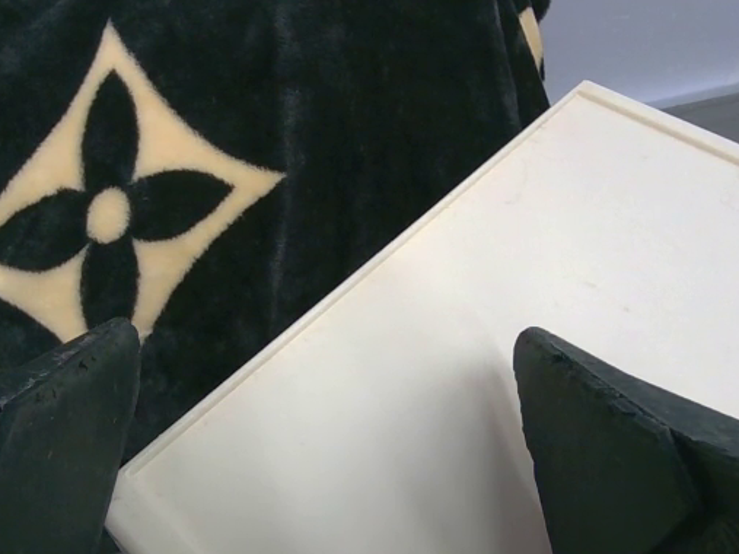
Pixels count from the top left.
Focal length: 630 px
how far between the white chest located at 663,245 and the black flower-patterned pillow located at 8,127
~255 mm

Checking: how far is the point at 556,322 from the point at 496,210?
~45 mm

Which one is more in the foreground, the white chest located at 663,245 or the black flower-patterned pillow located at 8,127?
the white chest

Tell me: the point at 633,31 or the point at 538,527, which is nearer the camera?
the point at 538,527

